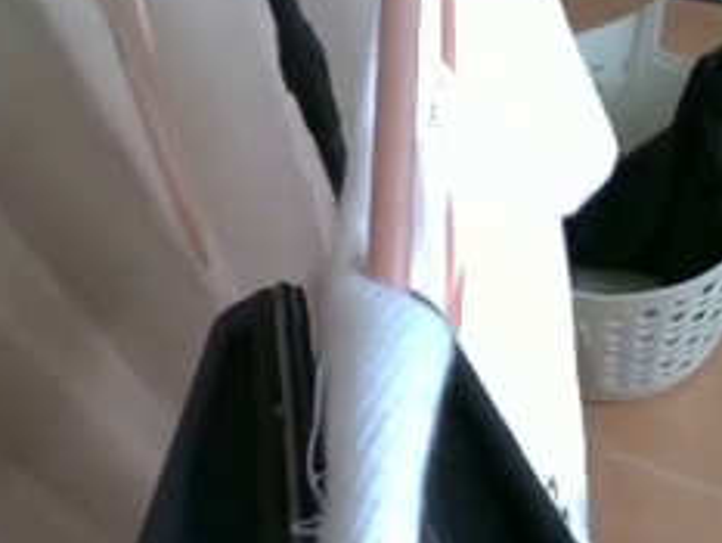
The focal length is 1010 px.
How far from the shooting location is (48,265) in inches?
38.00

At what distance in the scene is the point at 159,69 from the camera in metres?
1.014

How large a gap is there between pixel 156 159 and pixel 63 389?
9.49 inches

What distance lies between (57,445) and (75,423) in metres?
0.035

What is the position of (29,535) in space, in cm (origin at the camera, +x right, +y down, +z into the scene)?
(-34.1, 27.2, 99.1)

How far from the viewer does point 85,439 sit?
102.0cm

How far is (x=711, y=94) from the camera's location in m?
1.185

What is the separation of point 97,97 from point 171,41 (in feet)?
0.515

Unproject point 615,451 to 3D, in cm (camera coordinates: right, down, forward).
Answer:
(33.4, 24.1, 136.0)

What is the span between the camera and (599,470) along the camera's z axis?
1.352 metres

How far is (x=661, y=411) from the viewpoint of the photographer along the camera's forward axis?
54.32 inches

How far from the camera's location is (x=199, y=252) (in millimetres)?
1092

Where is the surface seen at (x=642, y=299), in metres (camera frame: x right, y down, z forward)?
(0.298, 0.033, 1.114)

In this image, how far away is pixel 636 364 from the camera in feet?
4.149

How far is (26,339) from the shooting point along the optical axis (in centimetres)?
89.5
